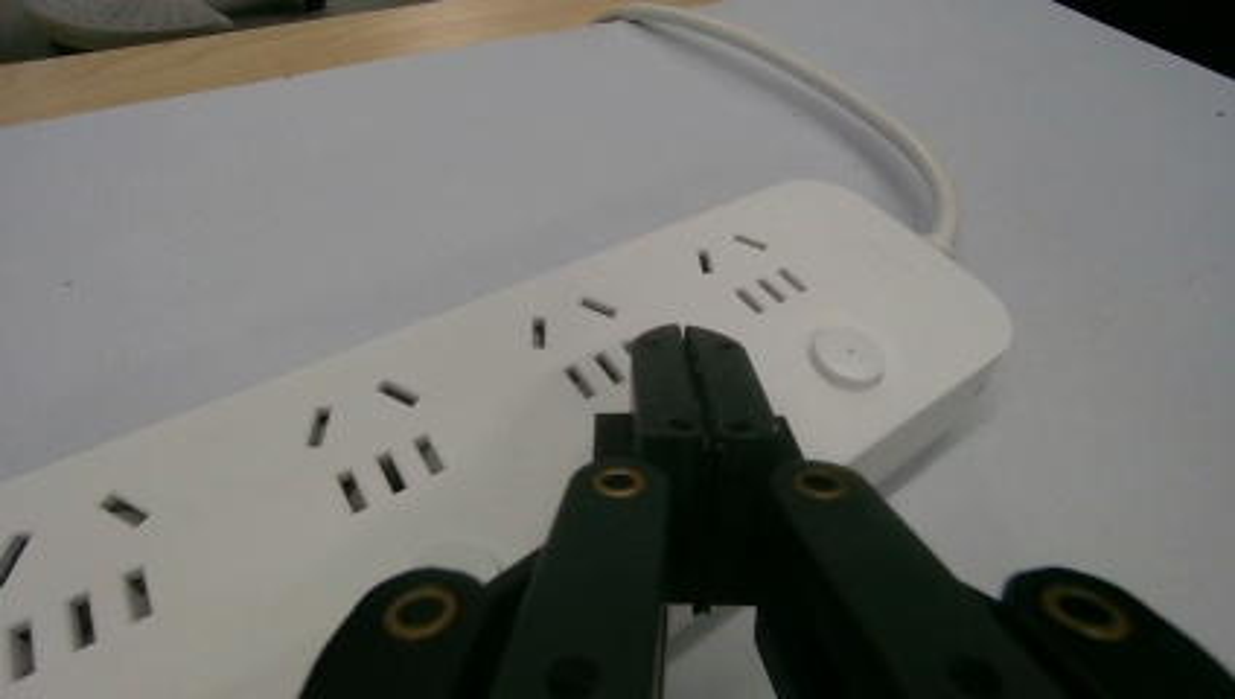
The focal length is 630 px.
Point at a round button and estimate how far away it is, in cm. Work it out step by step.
Position in the image: (849, 353)
Edges: (811, 358), (881, 358)
Span in the image = 881 - 811 = 70 px
Real span: about 1.4 cm
Distance = focal length * real span / span in the image = 630 * 1.4 / 70 = 12.6 cm
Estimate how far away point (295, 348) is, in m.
0.154
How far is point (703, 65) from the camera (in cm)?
26.8
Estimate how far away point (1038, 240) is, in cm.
20.7
